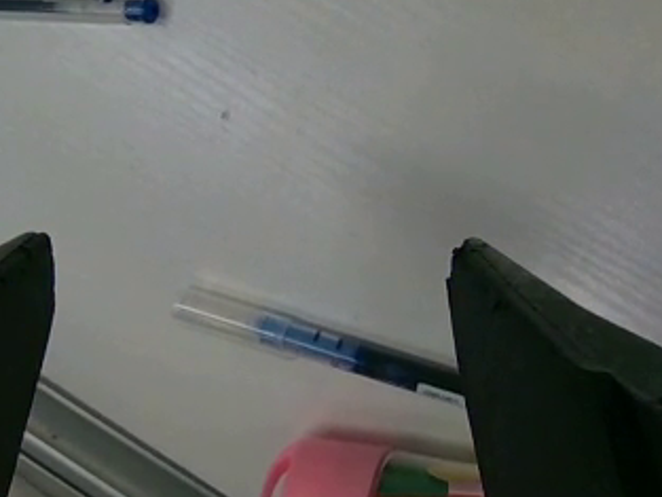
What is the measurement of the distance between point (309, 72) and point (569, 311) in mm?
146

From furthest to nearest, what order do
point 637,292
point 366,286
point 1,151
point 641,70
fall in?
point 1,151 → point 366,286 → point 637,292 → point 641,70

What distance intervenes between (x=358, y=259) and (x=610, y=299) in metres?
0.07

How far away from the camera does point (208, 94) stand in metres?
0.25

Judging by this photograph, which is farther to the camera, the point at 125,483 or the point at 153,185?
the point at 125,483

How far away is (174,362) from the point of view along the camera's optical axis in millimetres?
298

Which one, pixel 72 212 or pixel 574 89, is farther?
pixel 72 212

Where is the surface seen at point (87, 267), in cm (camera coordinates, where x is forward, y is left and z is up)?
(29.3, 8.7, -0.7)

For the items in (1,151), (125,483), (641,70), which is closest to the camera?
(641,70)

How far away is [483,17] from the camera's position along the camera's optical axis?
217 millimetres

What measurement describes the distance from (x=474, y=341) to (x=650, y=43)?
0.11 m

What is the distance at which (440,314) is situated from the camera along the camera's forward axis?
0.26m

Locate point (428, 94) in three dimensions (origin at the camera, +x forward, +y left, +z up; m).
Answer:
(0.230, -0.027, 0.043)

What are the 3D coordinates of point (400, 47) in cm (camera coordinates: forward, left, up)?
(22.7, -1.9, 5.6)

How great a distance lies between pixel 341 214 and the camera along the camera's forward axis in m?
0.25

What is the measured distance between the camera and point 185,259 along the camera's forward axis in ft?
0.92

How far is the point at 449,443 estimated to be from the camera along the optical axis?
0.28 metres

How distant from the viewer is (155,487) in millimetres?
330

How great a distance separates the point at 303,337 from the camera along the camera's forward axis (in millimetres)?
272

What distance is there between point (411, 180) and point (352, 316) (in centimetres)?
5.1

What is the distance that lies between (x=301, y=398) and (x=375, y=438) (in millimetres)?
27

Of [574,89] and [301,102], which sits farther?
[301,102]

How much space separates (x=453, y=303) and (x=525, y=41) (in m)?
0.10
